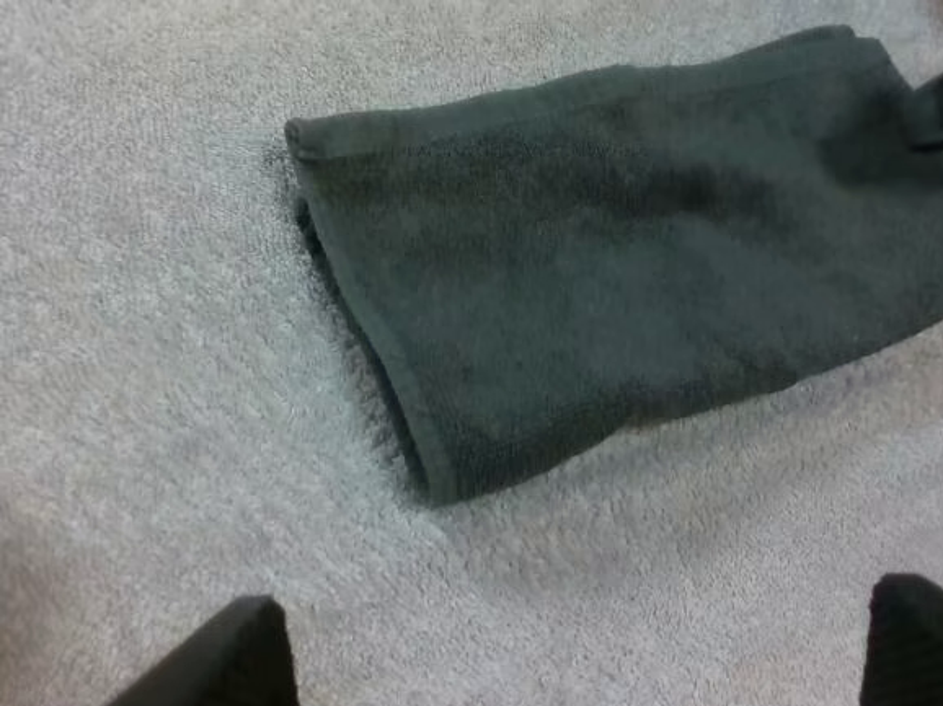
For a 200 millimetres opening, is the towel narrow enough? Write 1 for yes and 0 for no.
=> 1
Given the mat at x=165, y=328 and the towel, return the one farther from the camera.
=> the towel
